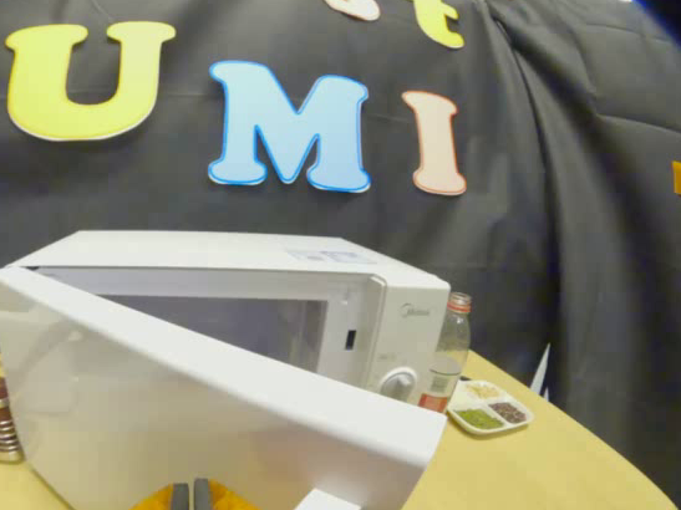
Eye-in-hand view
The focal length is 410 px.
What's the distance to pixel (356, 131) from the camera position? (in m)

0.903

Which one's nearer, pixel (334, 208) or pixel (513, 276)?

pixel (334, 208)

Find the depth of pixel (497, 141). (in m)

1.103

